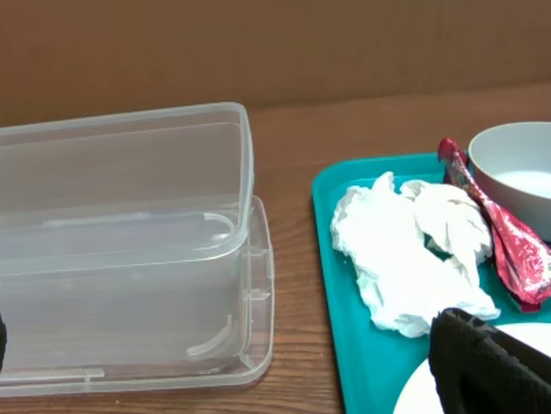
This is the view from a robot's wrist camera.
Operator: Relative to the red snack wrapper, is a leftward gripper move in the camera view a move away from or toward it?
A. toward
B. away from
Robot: B
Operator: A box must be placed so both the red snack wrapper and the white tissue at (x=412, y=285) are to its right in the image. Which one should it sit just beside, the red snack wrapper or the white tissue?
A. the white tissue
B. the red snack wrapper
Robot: A
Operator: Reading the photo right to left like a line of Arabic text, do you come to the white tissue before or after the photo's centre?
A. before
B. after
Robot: A
